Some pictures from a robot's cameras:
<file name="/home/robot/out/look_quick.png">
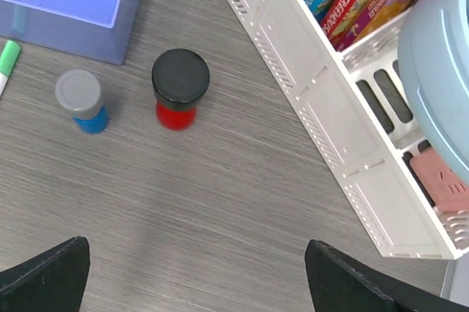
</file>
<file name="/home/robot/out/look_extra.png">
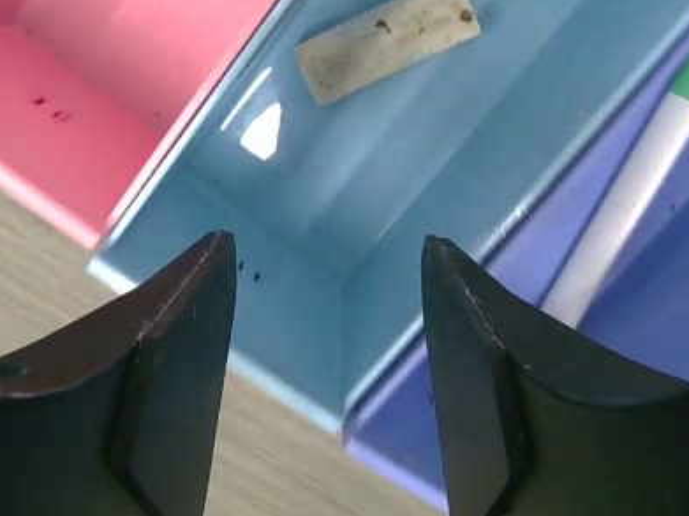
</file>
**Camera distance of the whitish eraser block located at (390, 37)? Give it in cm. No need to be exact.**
21 cm

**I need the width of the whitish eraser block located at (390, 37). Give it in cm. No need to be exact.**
2 cm

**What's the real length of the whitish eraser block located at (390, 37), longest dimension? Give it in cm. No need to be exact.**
5 cm

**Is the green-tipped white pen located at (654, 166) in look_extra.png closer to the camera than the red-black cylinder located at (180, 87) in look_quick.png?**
yes

